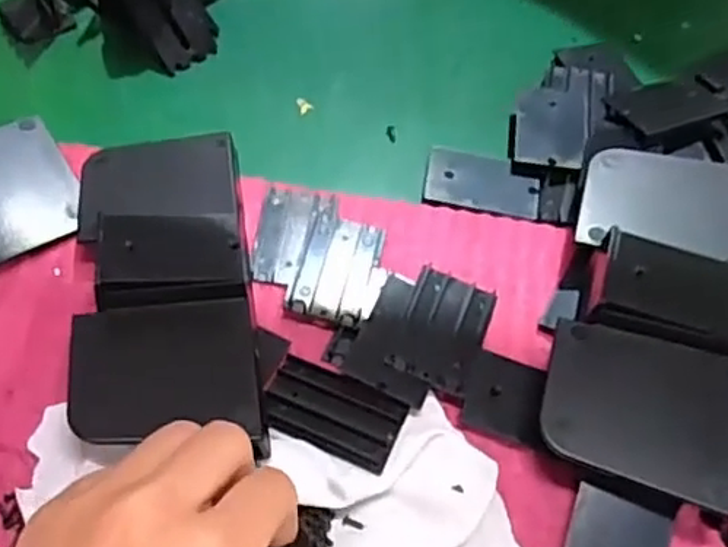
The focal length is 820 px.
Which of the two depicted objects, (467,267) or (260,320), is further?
(467,267)

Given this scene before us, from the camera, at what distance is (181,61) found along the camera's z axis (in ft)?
1.458

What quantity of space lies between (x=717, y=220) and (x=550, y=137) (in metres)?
0.093

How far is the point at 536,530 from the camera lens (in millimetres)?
321

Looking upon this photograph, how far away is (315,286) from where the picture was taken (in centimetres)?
35.8

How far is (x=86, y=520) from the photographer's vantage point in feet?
0.743

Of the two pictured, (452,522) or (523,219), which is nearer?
(452,522)

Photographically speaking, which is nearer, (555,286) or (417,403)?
(417,403)

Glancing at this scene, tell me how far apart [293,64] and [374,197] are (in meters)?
0.106

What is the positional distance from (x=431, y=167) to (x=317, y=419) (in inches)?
6.22

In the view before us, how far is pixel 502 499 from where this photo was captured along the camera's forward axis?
0.326m

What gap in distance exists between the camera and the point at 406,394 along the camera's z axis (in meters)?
0.337

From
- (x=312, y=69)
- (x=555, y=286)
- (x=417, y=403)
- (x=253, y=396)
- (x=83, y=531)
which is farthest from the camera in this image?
(x=312, y=69)

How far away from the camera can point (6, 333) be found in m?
0.332

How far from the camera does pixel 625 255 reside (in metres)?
0.348

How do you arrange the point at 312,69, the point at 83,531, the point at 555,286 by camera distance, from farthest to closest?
1. the point at 312,69
2. the point at 555,286
3. the point at 83,531

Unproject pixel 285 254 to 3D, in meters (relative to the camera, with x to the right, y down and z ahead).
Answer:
(-0.036, -0.009, 0.375)

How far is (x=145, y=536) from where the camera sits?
218 millimetres

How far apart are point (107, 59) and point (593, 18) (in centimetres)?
46.2

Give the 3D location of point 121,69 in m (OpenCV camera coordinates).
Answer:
(-0.132, -0.112, 0.441)

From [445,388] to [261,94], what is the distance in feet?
0.655

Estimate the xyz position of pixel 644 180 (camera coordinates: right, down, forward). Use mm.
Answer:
(124, -42, 386)

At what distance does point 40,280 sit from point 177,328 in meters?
0.079
